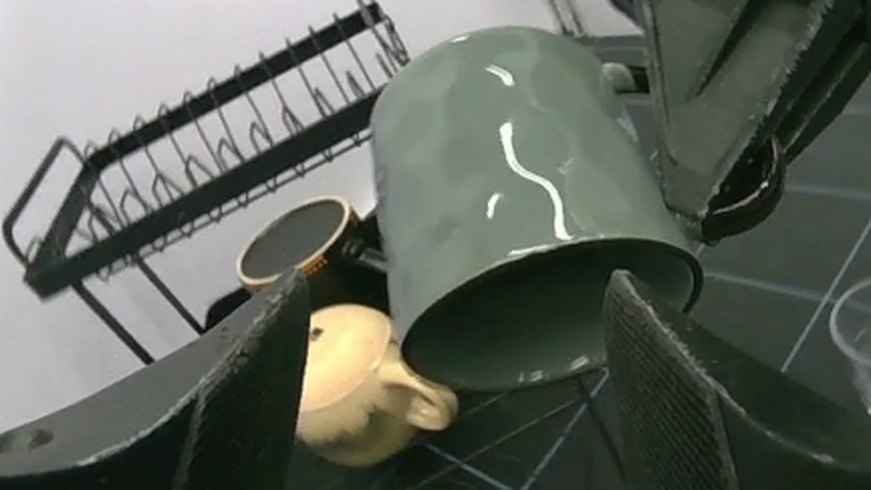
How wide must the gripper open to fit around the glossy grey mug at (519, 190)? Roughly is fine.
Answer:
8 centimetres
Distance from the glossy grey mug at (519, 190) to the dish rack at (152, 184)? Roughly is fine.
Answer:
62 centimetres
